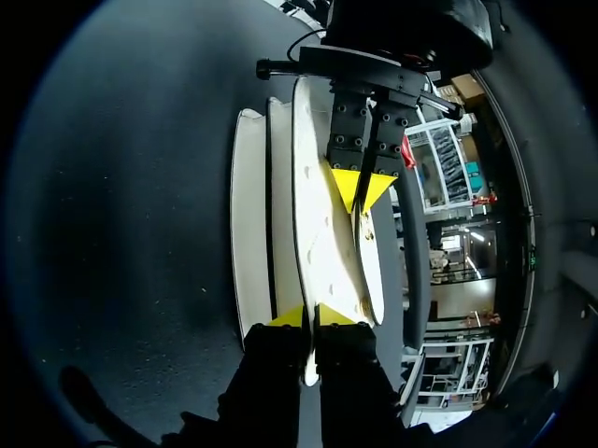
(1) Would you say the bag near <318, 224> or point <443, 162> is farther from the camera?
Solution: point <443, 162>
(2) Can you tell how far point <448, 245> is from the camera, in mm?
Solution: 4185
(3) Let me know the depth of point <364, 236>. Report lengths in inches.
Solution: 6.4
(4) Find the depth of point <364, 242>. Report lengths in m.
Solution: 0.161
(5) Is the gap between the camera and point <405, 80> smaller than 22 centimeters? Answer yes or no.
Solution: yes
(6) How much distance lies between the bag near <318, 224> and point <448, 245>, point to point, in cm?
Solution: 543.7
